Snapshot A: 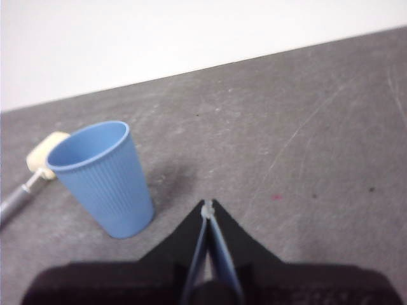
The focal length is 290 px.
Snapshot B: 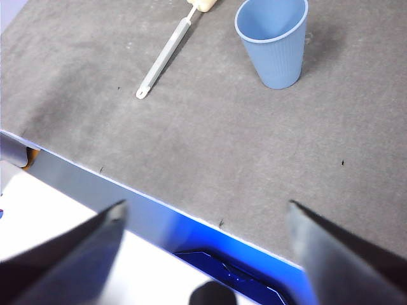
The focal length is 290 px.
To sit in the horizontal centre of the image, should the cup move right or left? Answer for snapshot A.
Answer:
right
